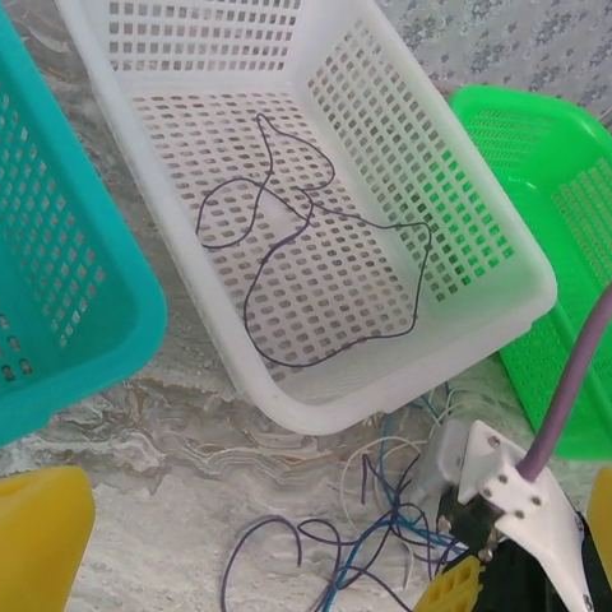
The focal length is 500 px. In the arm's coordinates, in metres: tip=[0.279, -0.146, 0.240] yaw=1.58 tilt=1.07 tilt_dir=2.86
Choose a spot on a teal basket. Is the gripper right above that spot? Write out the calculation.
Teal basket: at (41, 302)
Going straight down, the gripper lands at: (146, 568)
Gap right in the picture ≈ -0.087 m
Gap up in the picture ≈ 0.131 m
Picture right, in the arm's axes = (cos(yaw), sin(yaw)) = (cos(1.58), sin(1.58)) = (-0.009, 1.000)
Picture up, in the arm's axes = (-sin(yaw), cos(yaw)) = (-1.000, -0.009)
Move = gap right * picture right + gap up * picture up = -0.087 * (-0.009, 1.000) + 0.131 * (-1.000, -0.009) = (-0.130, -0.088) m
Goal = tip + move = (0.279, -0.146) + (-0.130, -0.088) = (0.149, -0.234) m
Distance to move = sqrt((-0.130)^2 + (-0.088)^2) = 0.157 m
Lined up (within 0.02 m)? 0.157 >= 0.02, so no
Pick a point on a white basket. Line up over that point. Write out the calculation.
White basket: at (182, 70)
Going straight down, the gripper lands at: (146, 568)
Gap right in the picture ≈ -0.047 m (measured in the arm's xy plane; from this camera angle, the point appears right of the landing spot)
Gap up in the picture ≈ 0.368 m
Picture right, in the arm's axes = (cos(yaw), sin(yaw)) = (cos(1.58), sin(1.58)) = (-0.009, 1.000)
Picture up, in the arm's axes = (-sin(yaw), cos(yaw)) = (-1.000, -0.009)
Move = gap right * picture right + gap up * picture up = -0.047 * (-0.009, 1.000) + 0.368 * (-1.000, -0.009) = (-0.368, -0.050) m
Goal = tip + move = (0.279, -0.146) + (-0.368, -0.050) = (-0.089, -0.196) m
Distance to move = sqrt((-0.368)^2 + (-0.050)^2) = 0.371 m
Lined up before the move (within 0.02 m)? 0.371 >= 0.02, so no
